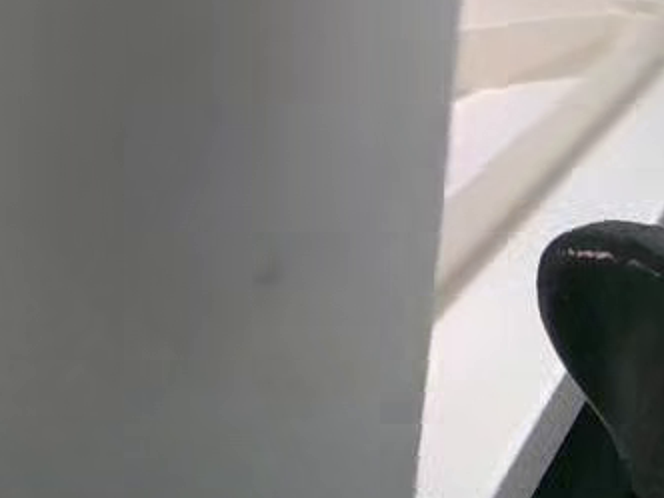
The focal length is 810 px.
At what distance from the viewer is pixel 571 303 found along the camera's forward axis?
9.4 centimetres

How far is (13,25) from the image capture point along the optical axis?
0.154ft

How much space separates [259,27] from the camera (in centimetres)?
4.8

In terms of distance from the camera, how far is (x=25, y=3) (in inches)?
1.82

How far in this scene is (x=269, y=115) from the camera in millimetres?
50

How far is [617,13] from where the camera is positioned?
388 mm

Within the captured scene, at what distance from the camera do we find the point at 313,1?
0.158ft

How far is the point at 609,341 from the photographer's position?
0.087 metres

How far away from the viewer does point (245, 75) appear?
49 millimetres
